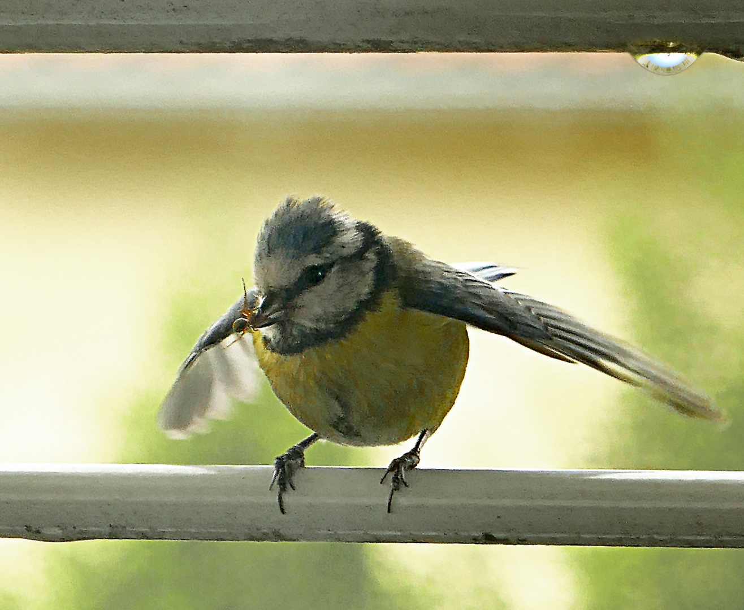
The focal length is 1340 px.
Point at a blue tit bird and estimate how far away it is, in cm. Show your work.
Position in the image: (377, 339)
Edges: (199, 339), (721, 411)
Size in pixels = √((721 − 199)² + (411 − 339)²) = 527 px
Real size ≈ 12.0 cm
Distance from the camera = focal length × real size / size in pixels = 1340 × 12.0 / 527 = 30.5 cm
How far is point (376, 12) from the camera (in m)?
0.217
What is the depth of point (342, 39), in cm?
22.0
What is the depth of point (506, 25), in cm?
21.9
